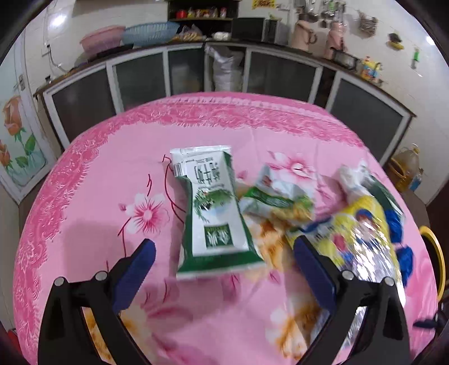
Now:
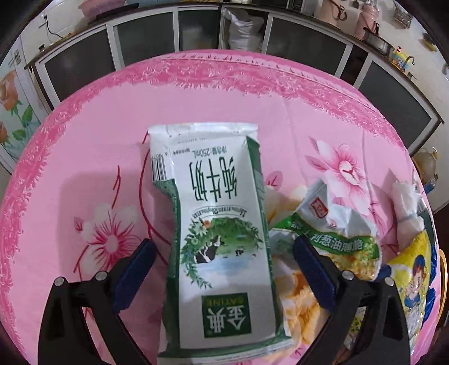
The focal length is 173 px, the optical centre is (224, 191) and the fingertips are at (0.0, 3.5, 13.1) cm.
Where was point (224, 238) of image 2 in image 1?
[214, 199]
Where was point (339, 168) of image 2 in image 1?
[291, 167]
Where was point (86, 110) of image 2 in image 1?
[113, 140]
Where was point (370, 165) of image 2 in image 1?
[321, 164]
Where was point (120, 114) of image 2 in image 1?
[142, 144]
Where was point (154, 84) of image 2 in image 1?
[162, 124]
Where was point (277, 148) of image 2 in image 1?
[245, 158]
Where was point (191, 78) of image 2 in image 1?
[187, 119]
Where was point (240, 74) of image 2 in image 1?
[222, 113]
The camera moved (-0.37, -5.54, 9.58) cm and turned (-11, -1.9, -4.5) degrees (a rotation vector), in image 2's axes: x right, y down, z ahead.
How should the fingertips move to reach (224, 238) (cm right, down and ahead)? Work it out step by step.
Same point in image 1: (214, 199)
Lens distortion: small
Without the rotation = (214, 199) rotated by (11, 1.9, 4.5) degrees = (220, 165)
Shift in y = 165 − 238 = -73 px
Pixels from centre = 165 − 191 = -26 px
Depth = (focal length × move down − pixels from centre × move ahead) / shift = (173 × (-5.54) − (-26) × 9.58) / (-73) = (-958.42 − (-249.08)) / (-73) = -709.34 / (-73) = 9.7 cm
Right of the camera = (x − centre x) × depth / focal length = (224 − 224) × 9.7 / 173 = 0.0 cm
Down from the camera = (y − centre y) × depth / focal length = (238 − 191) × 9.7 / 173 = 2.6 cm
From the fingertips = (right, down, depth) − fingertips = (0.0, 2.6, 9.7) − (0.0, 3.5, 13.1) = (0.0, -0.9, -3.4) cm
Would the fingertips close on that exact spot? maybe
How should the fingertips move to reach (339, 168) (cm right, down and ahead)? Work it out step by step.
Same point in image 1: (291, 167)
Lens distortion: too large to triangulate
Estimated depth ≈ 16.2 cm
Right of the camera ≈ 12.9 cm
Down from the camera ≈ -2.6 cm
From the fingertips = (right, down, depth) − fingertips = (12.9, -2.6, 16.2) − (0.0, 3.5, 13.1) = (12.9, -6.1, 3.1) cm
Would the fingertips close on that exact spot? no
